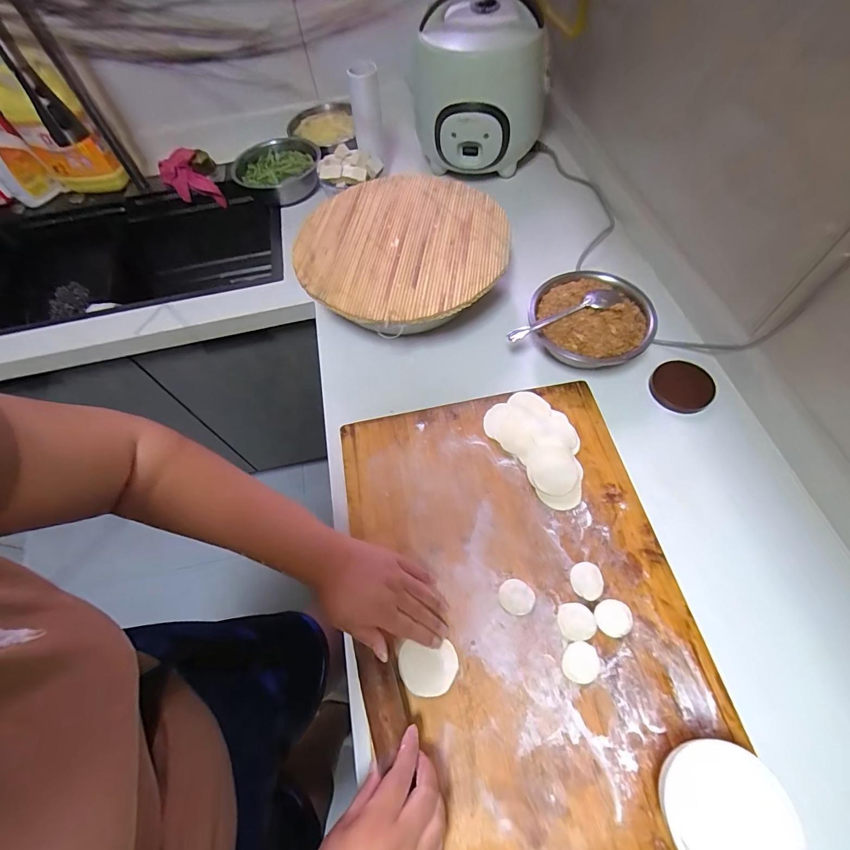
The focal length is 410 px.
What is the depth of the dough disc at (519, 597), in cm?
45.1
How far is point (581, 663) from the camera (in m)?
0.414
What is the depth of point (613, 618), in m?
0.431
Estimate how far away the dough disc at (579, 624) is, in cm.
43.1
